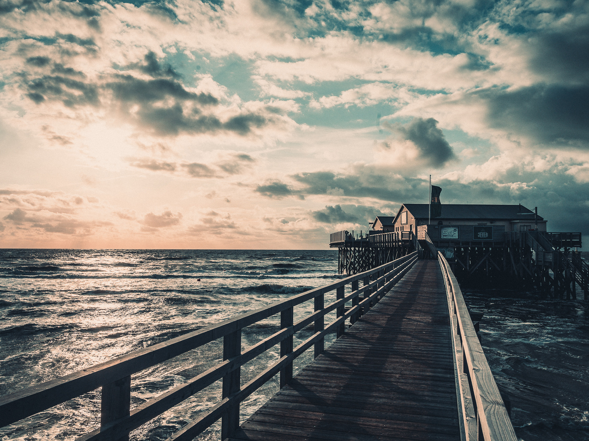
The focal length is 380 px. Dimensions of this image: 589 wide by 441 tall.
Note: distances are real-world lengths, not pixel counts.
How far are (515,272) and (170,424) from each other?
3273cm

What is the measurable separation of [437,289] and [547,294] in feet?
67.2

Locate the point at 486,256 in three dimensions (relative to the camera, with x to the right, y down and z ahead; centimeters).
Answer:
(1693, 317, 3275)

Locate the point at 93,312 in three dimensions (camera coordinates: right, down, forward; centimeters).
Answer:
(-1152, 529, 2162)

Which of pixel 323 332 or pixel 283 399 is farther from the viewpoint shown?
pixel 323 332

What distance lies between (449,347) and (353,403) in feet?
10.2

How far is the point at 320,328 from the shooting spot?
6.03 m

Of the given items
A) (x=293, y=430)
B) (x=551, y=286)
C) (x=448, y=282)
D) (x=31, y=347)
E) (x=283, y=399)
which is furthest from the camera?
(x=551, y=286)

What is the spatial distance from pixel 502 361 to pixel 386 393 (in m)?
8.66

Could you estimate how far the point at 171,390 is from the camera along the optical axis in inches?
103

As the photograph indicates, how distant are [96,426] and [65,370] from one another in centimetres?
464

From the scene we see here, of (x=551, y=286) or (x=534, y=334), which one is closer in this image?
(x=534, y=334)

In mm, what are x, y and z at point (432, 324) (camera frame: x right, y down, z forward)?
(3114, 2368, 8436)

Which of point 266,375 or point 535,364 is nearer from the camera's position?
point 266,375

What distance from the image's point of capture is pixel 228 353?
3425 millimetres

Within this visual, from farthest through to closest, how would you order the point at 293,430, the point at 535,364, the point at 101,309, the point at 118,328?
the point at 101,309
the point at 118,328
the point at 535,364
the point at 293,430

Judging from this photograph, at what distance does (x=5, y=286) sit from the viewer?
34621 mm

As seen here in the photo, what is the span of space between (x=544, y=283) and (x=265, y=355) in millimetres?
26538

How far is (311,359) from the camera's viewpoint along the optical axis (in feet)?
38.0

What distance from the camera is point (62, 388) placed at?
1.81 meters

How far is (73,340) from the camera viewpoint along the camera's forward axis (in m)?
14.9

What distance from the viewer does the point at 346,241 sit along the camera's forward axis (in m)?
44.7

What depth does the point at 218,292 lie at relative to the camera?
103ft
